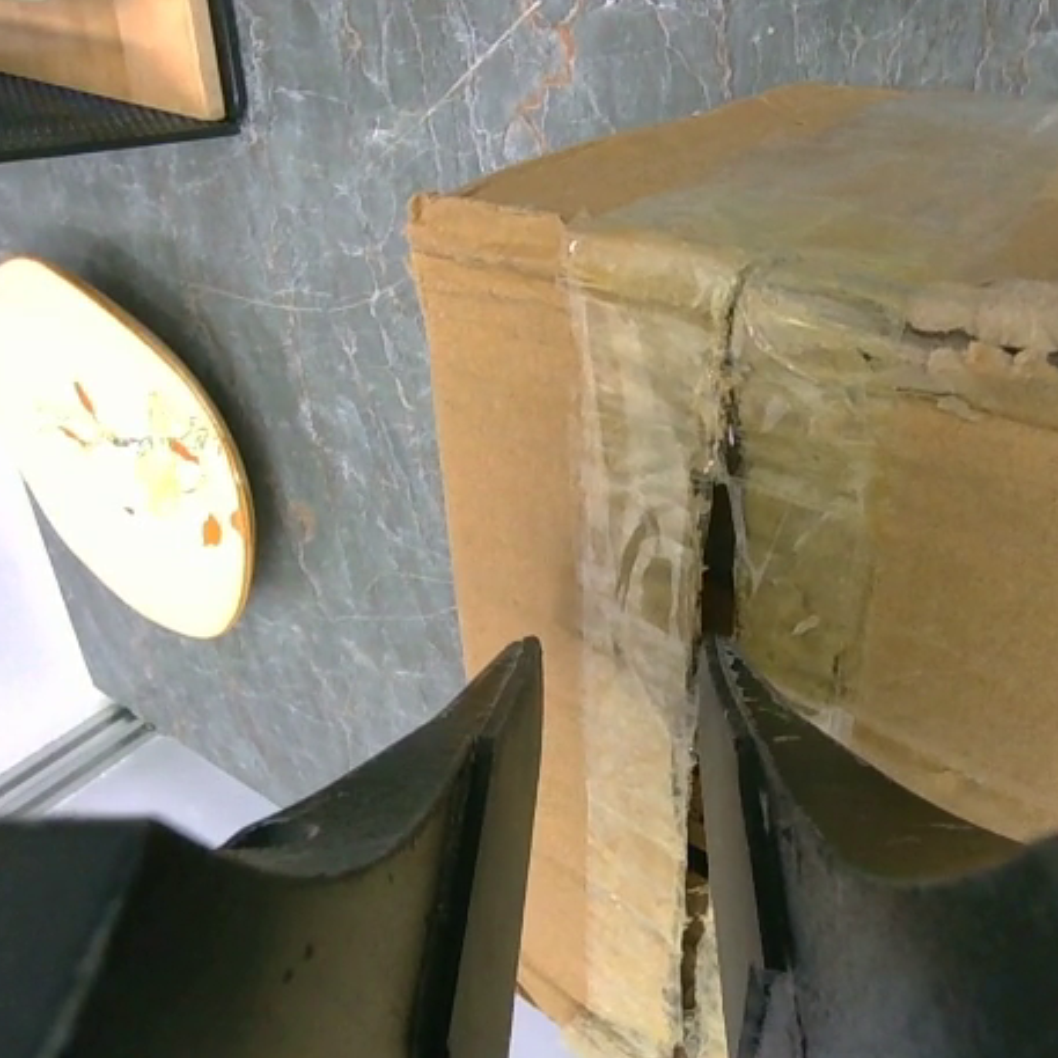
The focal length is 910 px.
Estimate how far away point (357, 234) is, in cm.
33.2
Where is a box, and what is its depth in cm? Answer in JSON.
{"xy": [936, 332], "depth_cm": 10.1}
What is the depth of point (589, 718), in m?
0.16
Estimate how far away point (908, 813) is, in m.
0.08
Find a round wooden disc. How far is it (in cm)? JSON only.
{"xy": [130, 461], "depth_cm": 47.7}
